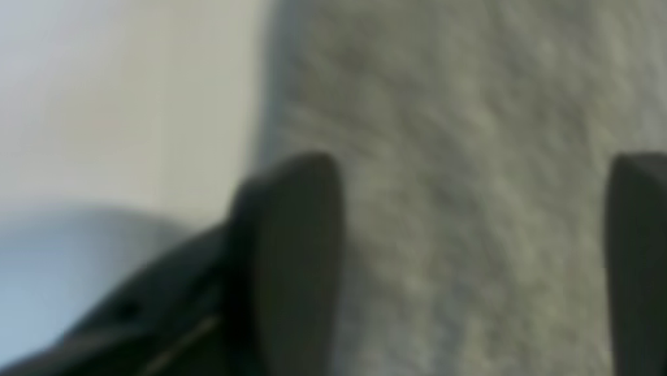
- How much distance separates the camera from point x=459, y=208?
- About 0.153 m
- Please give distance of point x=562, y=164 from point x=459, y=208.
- About 0.028 m
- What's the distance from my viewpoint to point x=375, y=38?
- About 0.161 m
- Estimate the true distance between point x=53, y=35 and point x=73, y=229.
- About 0.038 m
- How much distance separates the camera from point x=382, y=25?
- About 0.162 m
